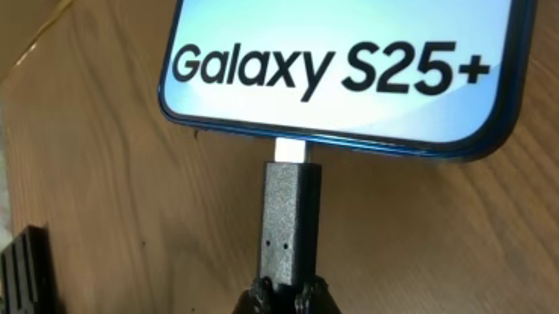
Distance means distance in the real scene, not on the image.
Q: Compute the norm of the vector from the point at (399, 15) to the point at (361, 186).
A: 29.1cm
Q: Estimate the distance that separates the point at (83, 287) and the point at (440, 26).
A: 50.8cm
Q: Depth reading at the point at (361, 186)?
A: 36.7cm
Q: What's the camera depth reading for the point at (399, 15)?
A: 8.3cm
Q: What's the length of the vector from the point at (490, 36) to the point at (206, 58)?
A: 5.5cm
